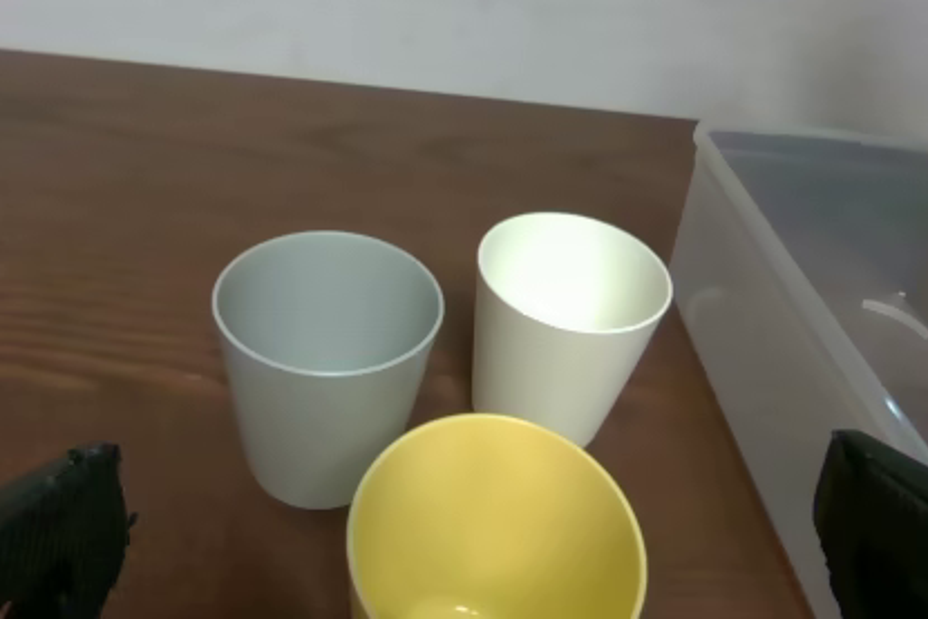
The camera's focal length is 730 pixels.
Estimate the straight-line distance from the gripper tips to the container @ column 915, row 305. Around 428 mm
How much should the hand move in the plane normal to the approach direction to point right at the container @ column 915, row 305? Right 270 mm, down 161 mm
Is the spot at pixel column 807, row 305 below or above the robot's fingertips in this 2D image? Above
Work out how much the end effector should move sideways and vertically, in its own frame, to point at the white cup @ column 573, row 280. Right 51 mm, down 94 mm
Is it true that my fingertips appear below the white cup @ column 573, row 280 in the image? Yes
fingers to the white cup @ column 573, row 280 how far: Around 232 mm
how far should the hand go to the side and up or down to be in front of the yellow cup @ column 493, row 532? Right 12 mm, down 116 mm
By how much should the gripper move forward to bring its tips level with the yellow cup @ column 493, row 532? Around 90 mm
